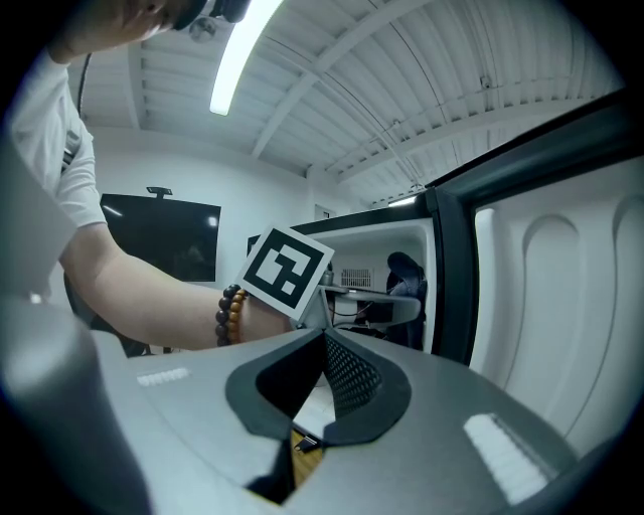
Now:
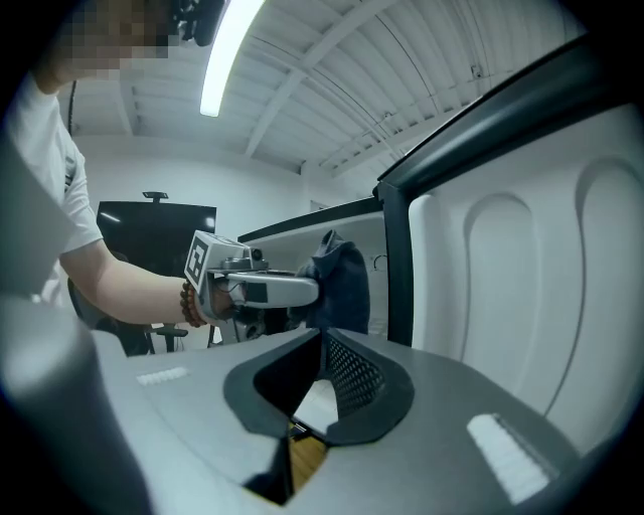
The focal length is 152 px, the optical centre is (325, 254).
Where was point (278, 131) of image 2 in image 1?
[286, 133]
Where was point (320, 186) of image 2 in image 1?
[325, 191]
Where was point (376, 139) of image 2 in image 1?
[383, 146]
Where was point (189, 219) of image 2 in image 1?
[193, 218]
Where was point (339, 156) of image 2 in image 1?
[345, 161]
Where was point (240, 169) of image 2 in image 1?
[247, 170]
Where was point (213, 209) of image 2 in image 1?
[218, 208]
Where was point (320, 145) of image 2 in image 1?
[327, 150]
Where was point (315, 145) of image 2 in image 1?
[322, 149]
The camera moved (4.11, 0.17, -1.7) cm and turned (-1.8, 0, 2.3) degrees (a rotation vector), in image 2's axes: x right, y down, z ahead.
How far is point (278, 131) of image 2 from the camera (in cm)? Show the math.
In image 1: (286, 133)
Lens distortion: too large to triangulate
Estimated depth ~ 167.7 cm
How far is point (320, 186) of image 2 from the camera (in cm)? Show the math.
In image 1: (325, 191)
Lens distortion: small
With the camera's turn undone = (325, 191) rotated by (1.8, 0, -2.3) degrees = (322, 185)
Parallax in x = 322 - 320 = 2 px, too small to triangulate
Estimated depth ~ 249.0 cm
